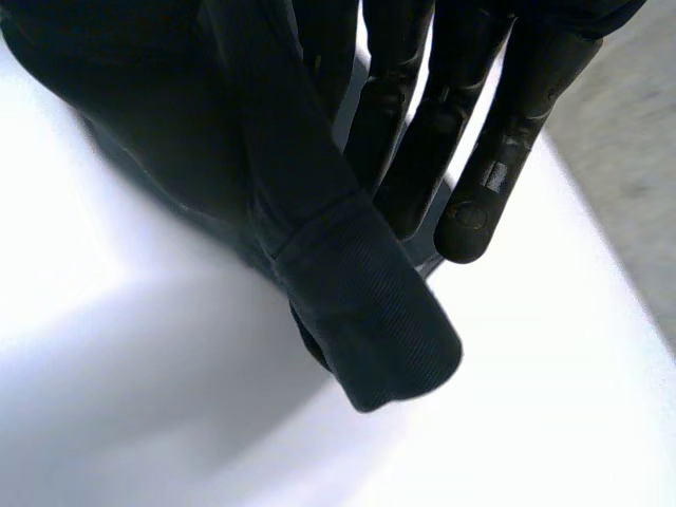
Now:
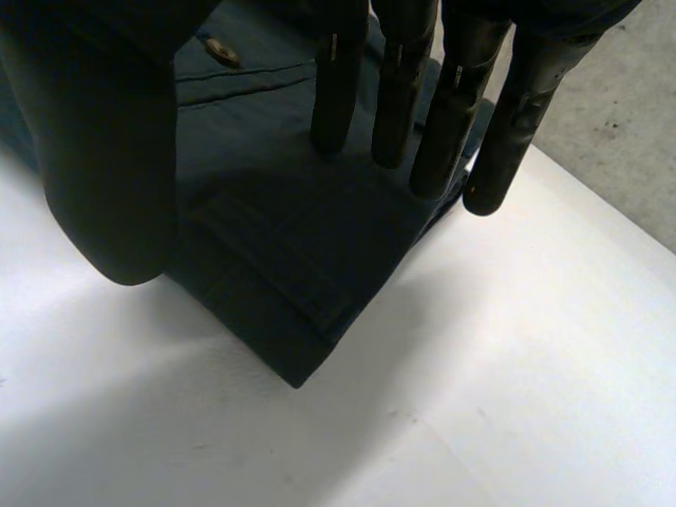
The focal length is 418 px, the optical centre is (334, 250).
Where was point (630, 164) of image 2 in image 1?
[639, 223]
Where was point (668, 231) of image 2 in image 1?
[646, 285]
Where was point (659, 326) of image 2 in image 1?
[584, 360]
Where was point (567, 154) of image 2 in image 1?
[594, 197]
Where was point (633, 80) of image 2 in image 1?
[670, 156]
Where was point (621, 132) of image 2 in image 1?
[644, 195]
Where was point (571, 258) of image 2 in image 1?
[543, 296]
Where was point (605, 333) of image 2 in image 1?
[540, 355]
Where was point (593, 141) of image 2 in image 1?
[619, 193]
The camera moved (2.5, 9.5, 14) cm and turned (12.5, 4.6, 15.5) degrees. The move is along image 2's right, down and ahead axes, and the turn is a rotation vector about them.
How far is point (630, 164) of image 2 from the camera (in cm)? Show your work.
In image 1: (639, 223)
Lens distortion: small
Without the rotation = (639, 223) rotated by (-12.5, -4.6, -15.5) degrees = (583, 241)
Shift in y = 241 - 164 = 77 px
Pixels from centre = 241 - 250 = -9 px
Depth = (focal length · move down - pixels from centre · move ahead) / shift = (418 · 9.5 - (-9) · 14) / 77 = (3971 - (-126)) / 77 = 4097 / 77 = 53.2 cm
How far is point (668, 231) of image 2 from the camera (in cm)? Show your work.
In image 1: (646, 285)
Lens distortion: small
Without the rotation = (646, 285) rotated by (-12.5, -4.6, -15.5) degrees = (612, 295)
Shift in y = 295 - 231 = 64 px
Pixels from centre = 295 - 250 = 45 px
Depth = (focal length · move down - pixels from centre · move ahead) / shift = (418 · 9.5 - 45 · 14) / 64 = (3971 - 630) / 64 = 3341 / 64 = 52.2 cm
